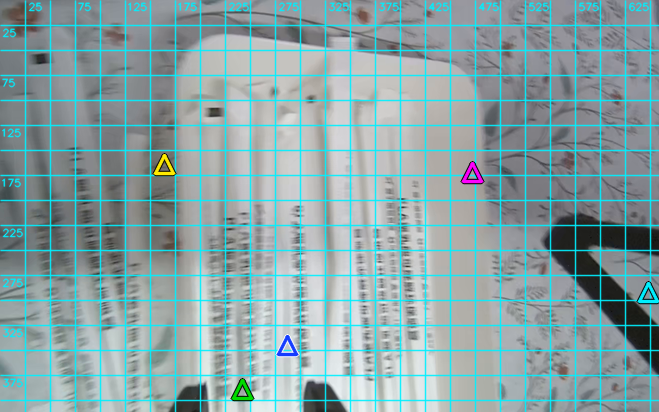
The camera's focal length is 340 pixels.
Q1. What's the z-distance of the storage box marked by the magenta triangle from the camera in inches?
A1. 9.0

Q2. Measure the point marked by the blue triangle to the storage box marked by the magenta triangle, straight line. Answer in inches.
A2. 5.8

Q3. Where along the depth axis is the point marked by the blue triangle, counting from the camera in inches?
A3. 7.5

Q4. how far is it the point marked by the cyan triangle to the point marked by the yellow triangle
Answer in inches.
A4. 17.1

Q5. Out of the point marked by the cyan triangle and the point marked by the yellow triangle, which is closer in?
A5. point marked by the yellow triangle

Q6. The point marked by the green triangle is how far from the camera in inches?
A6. 6.8

